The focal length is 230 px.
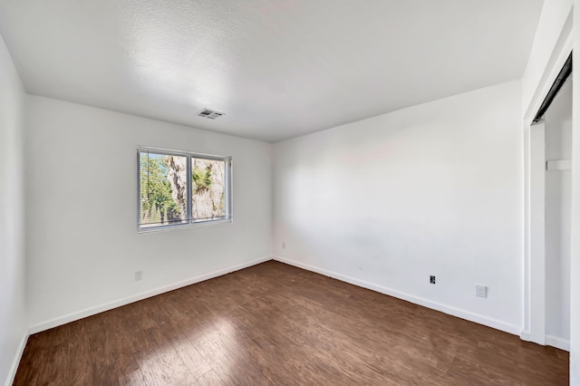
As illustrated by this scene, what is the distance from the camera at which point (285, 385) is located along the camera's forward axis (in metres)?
1.70

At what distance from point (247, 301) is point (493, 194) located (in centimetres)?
309

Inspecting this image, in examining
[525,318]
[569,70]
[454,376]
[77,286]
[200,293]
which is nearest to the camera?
[569,70]

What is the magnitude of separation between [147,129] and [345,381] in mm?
3628

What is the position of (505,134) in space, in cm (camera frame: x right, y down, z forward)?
(218, -59, 232)

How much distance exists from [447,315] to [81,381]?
352 centimetres

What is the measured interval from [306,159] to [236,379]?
3276mm

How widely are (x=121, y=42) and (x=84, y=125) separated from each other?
65.2 inches

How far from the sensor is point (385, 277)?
318cm

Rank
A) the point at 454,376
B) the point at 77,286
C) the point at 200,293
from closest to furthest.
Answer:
the point at 454,376 < the point at 77,286 < the point at 200,293

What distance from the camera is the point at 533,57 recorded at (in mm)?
1732

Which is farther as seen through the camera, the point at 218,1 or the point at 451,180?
the point at 451,180

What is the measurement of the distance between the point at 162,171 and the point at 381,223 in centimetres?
325

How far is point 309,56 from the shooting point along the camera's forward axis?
1.83 metres

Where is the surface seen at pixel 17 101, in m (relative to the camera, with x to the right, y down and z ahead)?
(-2.41, -0.81, 2.02)

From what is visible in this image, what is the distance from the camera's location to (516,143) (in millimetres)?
2264

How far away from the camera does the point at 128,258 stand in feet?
9.78

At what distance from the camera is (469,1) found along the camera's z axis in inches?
52.4

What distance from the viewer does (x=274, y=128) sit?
374cm

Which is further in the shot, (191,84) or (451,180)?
(451,180)

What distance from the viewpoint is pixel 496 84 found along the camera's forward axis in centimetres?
235

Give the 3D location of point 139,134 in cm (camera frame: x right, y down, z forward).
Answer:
(-204, -79, 309)

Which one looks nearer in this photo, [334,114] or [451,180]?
[451,180]
